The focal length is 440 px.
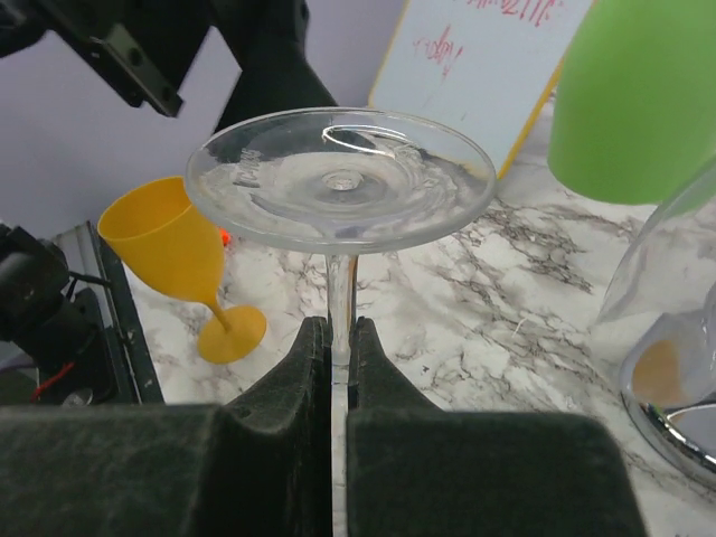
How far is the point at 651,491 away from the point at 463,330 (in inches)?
6.95

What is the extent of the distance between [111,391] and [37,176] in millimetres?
401

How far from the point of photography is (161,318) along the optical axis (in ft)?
1.636

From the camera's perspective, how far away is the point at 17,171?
61.8 centimetres

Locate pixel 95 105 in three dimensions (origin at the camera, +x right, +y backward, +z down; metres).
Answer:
(-0.383, -0.624, -0.239)

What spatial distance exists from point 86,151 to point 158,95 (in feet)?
1.944

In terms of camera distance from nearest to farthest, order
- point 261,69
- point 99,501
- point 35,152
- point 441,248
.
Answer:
point 99,501, point 261,69, point 441,248, point 35,152

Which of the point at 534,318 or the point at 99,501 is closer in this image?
the point at 99,501

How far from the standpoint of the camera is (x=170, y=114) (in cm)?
17.9

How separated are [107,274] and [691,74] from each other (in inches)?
24.86

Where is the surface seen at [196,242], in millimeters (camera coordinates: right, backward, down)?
(-130, -345, -23)

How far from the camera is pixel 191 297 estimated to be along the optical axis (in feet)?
1.246

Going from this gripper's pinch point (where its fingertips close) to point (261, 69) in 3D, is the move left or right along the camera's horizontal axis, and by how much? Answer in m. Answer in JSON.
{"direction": "left", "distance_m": 0.040}

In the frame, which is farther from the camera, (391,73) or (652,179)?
(391,73)

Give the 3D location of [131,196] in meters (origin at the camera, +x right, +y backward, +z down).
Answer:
(-0.195, -0.370, -0.064)

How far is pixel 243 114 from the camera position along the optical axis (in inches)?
7.68

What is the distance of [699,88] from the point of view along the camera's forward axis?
7.28 inches

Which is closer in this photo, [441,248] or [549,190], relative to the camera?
[441,248]

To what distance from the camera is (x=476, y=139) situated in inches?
20.79

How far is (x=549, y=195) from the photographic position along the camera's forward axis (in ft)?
1.679

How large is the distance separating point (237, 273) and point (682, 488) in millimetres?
454

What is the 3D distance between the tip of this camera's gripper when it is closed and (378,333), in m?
0.271

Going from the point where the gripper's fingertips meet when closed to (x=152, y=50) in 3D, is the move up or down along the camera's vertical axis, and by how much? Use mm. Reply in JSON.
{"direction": "up", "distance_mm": 109}

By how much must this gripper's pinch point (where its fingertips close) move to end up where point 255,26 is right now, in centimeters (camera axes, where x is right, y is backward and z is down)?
(-4.4, -5.4, -13.4)

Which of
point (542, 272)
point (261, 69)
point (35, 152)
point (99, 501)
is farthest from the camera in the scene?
point (35, 152)

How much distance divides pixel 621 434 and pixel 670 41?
0.826 ft

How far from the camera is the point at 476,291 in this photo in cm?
42.9
